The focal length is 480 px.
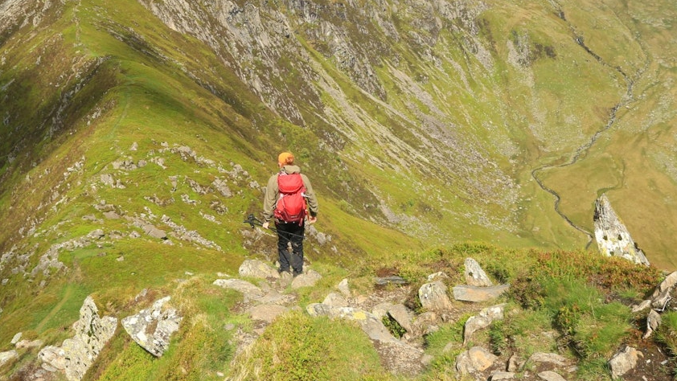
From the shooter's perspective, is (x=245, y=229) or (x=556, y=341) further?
(x=245, y=229)

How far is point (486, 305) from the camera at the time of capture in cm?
1657

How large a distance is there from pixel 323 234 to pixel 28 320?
131ft

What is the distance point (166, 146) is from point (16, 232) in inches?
662

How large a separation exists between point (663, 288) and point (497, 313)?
4827 millimetres

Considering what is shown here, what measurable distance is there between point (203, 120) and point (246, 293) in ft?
191

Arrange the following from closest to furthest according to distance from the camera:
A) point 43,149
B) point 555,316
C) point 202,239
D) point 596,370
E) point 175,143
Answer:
point 596,370, point 555,316, point 202,239, point 175,143, point 43,149

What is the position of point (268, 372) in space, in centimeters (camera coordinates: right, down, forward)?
(-166, 442, 1257)

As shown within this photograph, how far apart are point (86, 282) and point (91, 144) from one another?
25.6 m

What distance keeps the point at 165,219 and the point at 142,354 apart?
109 ft

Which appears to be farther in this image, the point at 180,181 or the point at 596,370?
the point at 180,181

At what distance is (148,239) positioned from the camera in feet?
147

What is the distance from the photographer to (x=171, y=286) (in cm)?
2141

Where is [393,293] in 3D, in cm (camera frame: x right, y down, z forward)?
(215, 385, 1868)

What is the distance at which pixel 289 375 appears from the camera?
1240 cm

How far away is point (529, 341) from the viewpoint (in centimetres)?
1397

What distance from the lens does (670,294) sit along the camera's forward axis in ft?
43.1

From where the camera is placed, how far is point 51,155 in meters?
64.7

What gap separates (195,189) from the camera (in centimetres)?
5508

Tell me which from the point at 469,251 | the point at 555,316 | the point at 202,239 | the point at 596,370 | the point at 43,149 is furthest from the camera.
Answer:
the point at 43,149

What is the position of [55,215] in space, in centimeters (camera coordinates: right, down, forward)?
(-2656, 215, 4816)

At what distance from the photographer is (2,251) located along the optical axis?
51798 millimetres

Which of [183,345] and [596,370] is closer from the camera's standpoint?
[596,370]
